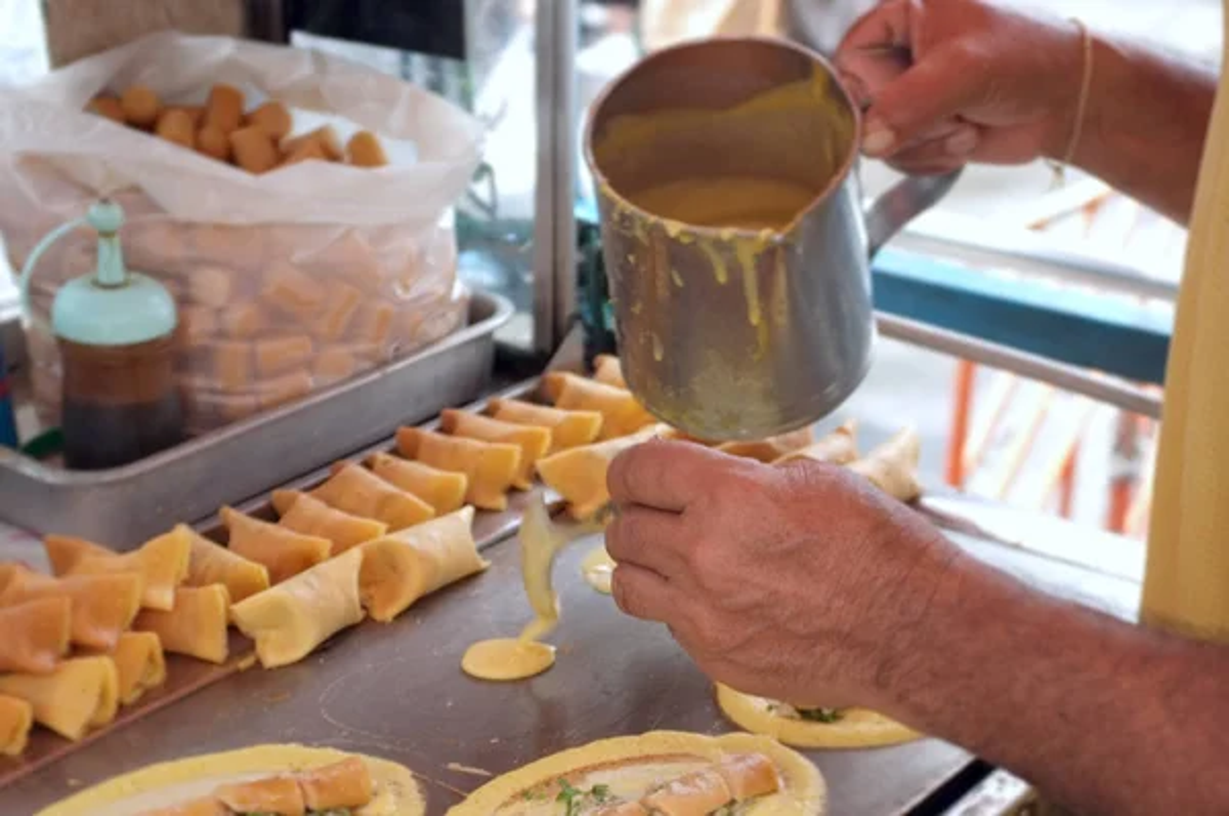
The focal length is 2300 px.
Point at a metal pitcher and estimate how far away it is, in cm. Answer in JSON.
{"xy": [754, 271], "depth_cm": 70.0}
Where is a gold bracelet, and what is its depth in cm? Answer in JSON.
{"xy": [1078, 107], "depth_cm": 85.0}
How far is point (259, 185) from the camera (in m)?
0.887
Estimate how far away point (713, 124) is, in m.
0.736
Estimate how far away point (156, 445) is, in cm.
88.6
